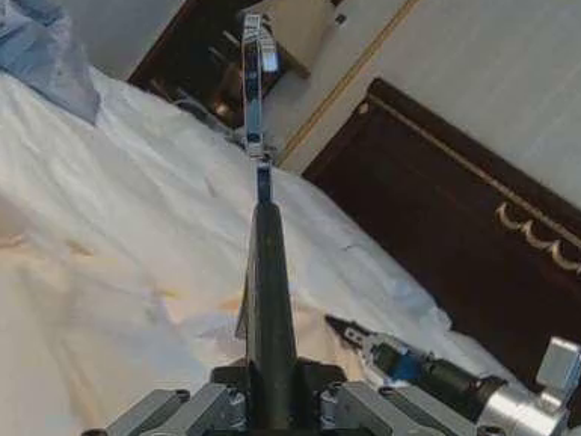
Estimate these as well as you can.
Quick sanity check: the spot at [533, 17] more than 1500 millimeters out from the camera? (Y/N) Y
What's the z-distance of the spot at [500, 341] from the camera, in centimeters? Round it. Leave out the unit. 195
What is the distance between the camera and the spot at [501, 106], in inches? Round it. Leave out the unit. 90
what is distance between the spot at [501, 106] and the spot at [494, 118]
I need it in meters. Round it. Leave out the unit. 0.05
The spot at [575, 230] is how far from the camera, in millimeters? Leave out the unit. 1933
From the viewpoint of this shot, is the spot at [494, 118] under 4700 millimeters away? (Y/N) Y
